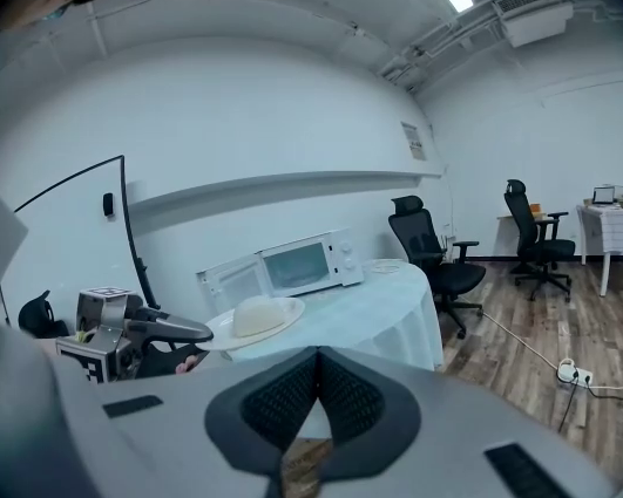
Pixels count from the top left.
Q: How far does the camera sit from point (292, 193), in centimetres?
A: 130.7 centimetres
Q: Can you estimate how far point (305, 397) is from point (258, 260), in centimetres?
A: 73.1 centimetres
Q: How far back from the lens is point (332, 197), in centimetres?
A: 145.6 centimetres
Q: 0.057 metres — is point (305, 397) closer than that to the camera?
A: no
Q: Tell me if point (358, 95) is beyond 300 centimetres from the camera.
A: no
